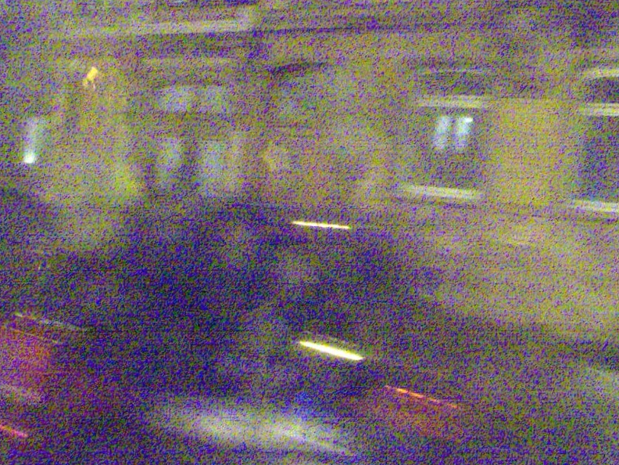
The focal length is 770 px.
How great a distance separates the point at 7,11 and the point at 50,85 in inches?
116

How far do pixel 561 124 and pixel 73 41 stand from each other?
463 inches

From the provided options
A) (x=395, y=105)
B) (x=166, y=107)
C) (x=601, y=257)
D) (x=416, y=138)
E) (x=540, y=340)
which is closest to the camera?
(x=540, y=340)

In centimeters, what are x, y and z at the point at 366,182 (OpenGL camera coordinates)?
(101, 82, -1336)

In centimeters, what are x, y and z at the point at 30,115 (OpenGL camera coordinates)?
(-677, 275, -1959)

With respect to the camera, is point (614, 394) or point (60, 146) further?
point (60, 146)

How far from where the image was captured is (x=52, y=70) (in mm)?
18814

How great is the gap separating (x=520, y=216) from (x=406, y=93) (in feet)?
9.65

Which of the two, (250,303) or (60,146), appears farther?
(60,146)

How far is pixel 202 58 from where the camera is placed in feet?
51.8

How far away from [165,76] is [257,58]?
2534mm

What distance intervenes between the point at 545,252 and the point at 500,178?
1.35 metres

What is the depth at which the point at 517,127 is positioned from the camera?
11.8m

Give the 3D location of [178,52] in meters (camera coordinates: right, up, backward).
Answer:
(-2.64, 3.53, -16.12)

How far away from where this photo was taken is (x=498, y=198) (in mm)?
11930

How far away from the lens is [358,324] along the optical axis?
2.46m

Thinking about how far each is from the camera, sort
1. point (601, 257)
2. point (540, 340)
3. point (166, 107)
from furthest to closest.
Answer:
point (166, 107)
point (601, 257)
point (540, 340)

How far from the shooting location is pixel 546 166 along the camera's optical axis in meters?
11.5

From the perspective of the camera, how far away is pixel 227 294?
9.01 feet

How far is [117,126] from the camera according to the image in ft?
56.4

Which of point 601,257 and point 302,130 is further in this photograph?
point 302,130

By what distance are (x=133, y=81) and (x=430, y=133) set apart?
6543 millimetres

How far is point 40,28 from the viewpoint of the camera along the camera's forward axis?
19046 millimetres
